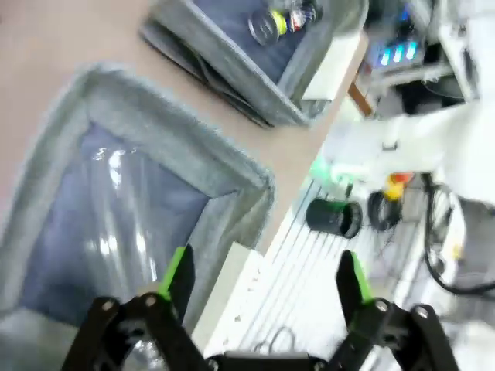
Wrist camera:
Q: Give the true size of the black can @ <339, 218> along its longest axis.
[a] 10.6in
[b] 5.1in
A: b
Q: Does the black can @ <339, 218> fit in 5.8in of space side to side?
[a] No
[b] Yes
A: b
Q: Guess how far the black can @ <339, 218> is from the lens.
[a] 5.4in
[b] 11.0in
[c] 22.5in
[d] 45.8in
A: c
